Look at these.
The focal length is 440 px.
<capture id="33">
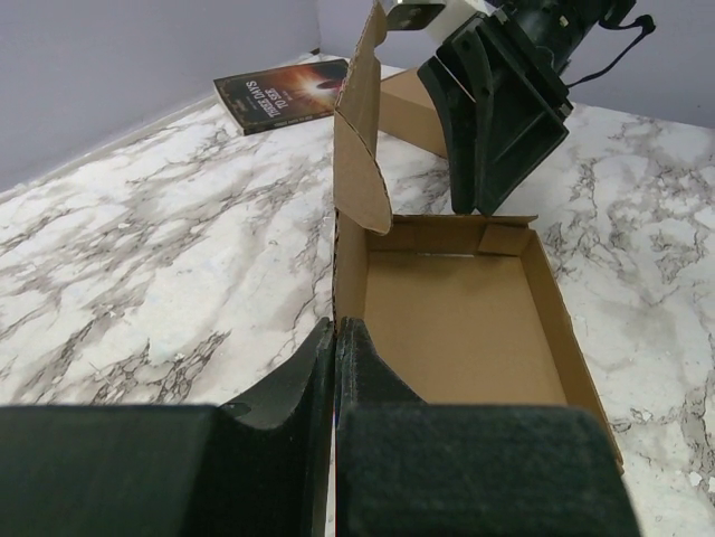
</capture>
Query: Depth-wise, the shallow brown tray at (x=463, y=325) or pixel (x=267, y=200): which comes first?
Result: The shallow brown tray at (x=463, y=325), by the look of it.
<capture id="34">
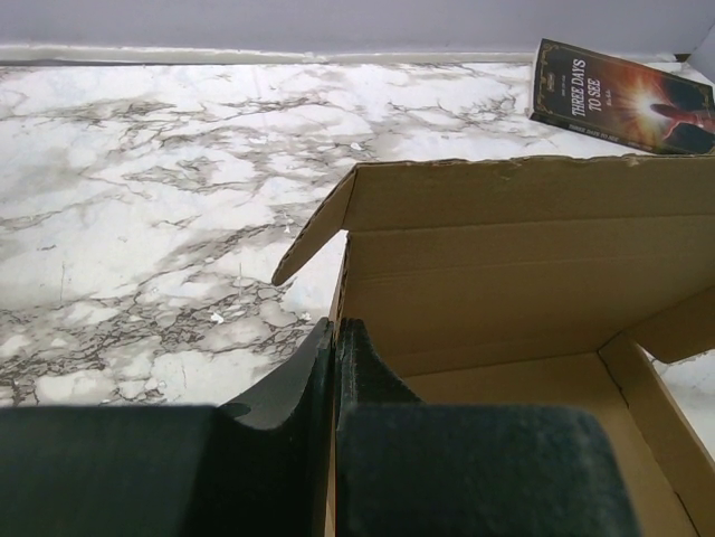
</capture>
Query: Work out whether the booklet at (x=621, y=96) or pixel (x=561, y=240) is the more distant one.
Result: The booklet at (x=621, y=96) sits farther back.
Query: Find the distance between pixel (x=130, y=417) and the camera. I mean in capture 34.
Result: It's about 3.3 cm away.
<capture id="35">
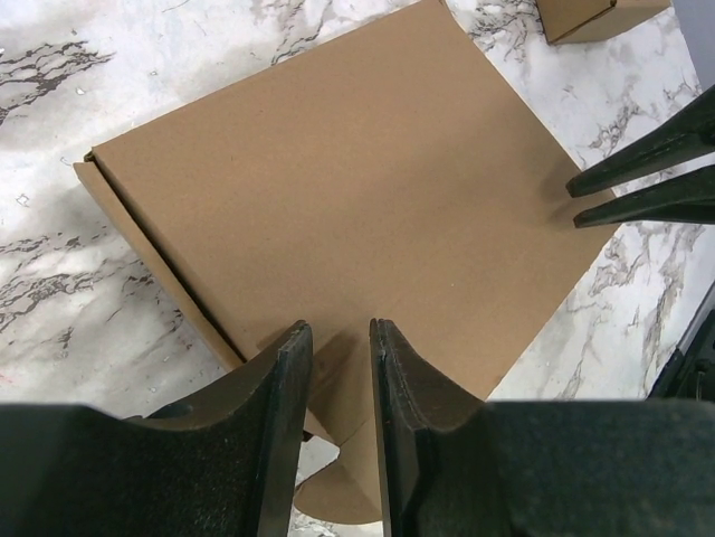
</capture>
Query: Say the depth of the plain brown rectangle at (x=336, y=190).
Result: It's roughly 17.4 cm from the lens.
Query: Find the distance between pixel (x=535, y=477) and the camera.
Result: The camera is 3.0 cm from pixel (x=535, y=477).
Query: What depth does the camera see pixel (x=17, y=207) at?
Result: Maybe 15.8 cm.
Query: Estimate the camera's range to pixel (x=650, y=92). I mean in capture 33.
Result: 58.7 cm.
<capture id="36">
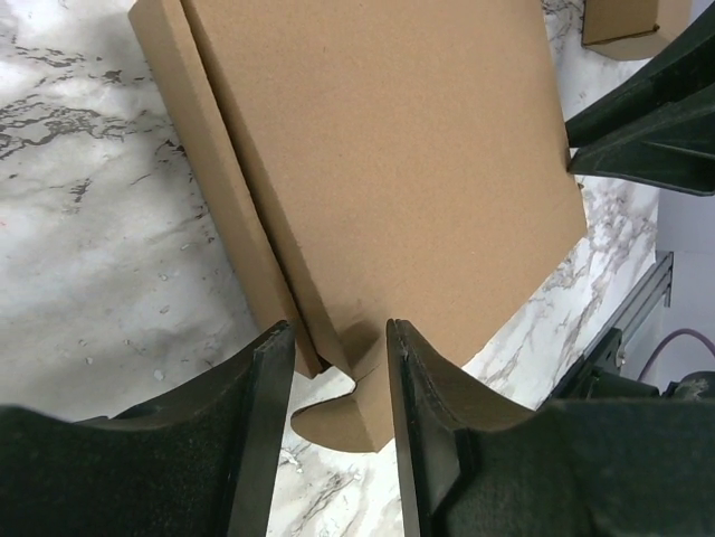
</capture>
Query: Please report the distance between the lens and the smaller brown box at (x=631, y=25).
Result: I'd say 31.8 cm.
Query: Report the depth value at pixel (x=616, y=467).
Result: Its depth is about 3.0 cm.
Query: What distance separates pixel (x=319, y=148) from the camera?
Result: It's about 14.1 cm away.
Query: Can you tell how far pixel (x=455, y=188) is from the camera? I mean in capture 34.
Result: Close to 13.2 cm.
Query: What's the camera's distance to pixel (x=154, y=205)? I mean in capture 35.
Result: About 14.6 cm from the camera.
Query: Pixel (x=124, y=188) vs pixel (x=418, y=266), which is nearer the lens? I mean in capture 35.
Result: Pixel (x=124, y=188) is nearer the lens.
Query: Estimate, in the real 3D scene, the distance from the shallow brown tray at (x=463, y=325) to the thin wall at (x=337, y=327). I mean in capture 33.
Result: 19.6 cm or so.
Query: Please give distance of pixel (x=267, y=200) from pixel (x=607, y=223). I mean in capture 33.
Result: Approximately 32.6 cm.
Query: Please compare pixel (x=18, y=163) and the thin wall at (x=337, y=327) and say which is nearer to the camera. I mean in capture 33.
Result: It's the thin wall at (x=337, y=327).
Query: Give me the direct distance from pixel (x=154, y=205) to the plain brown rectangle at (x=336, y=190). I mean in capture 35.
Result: Roughly 6.6 cm in a straight line.
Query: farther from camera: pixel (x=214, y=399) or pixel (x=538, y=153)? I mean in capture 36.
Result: Pixel (x=538, y=153), I'd say.
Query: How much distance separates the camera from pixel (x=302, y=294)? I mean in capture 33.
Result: Looks like 34.4 cm.
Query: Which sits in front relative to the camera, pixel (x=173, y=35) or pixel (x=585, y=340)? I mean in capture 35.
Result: Pixel (x=173, y=35) is in front.
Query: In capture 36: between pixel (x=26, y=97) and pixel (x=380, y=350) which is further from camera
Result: Pixel (x=380, y=350) is the farther one.
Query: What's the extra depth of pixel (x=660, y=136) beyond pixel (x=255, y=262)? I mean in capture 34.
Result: Approximately 15.4 cm.
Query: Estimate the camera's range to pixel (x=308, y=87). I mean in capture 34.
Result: About 44.3 cm from the camera.
